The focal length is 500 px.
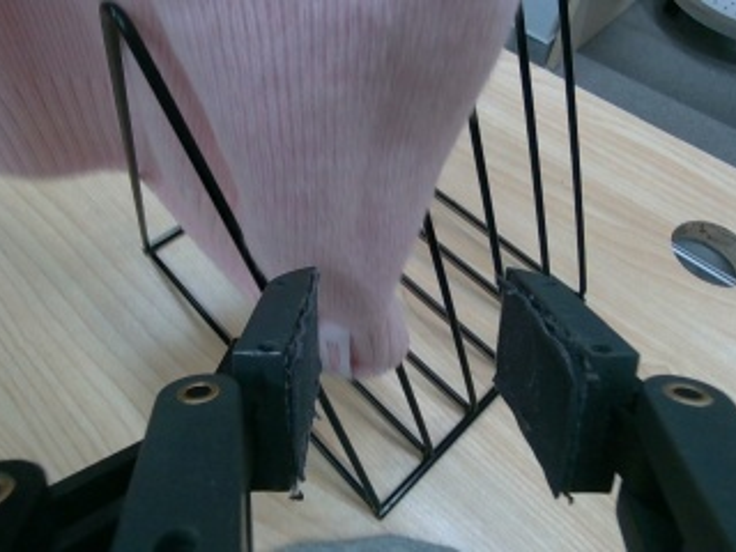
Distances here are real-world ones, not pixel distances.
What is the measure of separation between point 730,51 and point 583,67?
46.4 centimetres

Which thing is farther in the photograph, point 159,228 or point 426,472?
point 159,228

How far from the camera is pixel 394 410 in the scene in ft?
0.78

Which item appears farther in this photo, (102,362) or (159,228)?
(159,228)

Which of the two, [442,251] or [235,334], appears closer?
[235,334]

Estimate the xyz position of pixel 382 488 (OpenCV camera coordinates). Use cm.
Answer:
(0.7, 9.3, 21.8)

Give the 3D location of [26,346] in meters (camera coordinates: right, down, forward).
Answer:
(-0.172, 0.035, 0.248)

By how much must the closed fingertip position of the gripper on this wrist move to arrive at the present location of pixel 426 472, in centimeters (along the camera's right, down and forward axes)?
(1.8, 8.0, 11.0)

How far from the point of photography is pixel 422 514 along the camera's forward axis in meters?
0.21

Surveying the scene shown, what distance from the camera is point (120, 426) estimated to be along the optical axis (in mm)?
229

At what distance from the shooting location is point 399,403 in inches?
9.41

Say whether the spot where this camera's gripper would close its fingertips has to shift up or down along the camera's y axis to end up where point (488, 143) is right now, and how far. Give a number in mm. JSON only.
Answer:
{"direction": "up", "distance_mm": 100}

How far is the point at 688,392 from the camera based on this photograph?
0.07 metres

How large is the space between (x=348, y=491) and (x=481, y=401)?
0.07 m

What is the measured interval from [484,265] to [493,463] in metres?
0.11

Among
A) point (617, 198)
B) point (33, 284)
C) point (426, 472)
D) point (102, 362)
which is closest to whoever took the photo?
point (426, 472)

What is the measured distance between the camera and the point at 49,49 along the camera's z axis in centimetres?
14.3

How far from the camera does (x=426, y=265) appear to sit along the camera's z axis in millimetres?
284

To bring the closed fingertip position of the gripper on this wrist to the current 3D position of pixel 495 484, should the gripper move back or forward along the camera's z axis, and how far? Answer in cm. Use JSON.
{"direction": "forward", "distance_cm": 10.9}

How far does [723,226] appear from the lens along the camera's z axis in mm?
313

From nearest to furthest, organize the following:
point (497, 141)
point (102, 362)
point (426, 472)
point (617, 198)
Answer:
point (426, 472)
point (102, 362)
point (617, 198)
point (497, 141)

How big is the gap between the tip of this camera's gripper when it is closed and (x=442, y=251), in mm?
184

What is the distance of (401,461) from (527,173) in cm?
20.6

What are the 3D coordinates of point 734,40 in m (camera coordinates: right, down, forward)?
(1.097, -0.705, 1.485)

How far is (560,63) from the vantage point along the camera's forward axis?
4.532 ft

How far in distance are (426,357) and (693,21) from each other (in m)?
1.81
